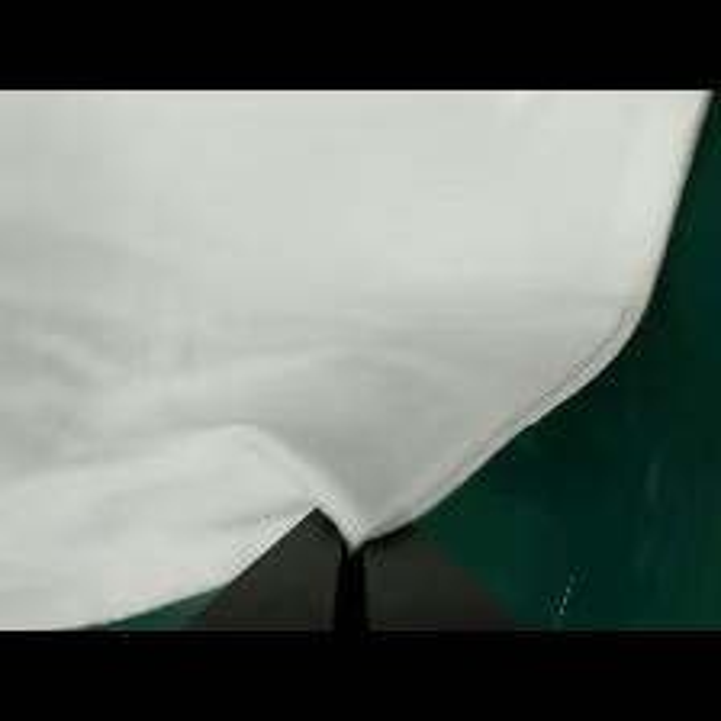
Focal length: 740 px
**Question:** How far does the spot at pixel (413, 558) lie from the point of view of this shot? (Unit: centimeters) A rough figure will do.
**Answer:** Roughly 13 centimeters.

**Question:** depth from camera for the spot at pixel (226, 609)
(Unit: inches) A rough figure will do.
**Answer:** The depth is 4 inches.

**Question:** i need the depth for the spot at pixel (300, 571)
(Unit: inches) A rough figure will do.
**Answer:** Approximately 5 inches.

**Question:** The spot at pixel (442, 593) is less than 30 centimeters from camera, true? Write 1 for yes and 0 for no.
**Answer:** 1

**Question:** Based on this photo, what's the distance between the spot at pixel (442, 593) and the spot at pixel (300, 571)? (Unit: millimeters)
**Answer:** Estimated: 24 millimeters.

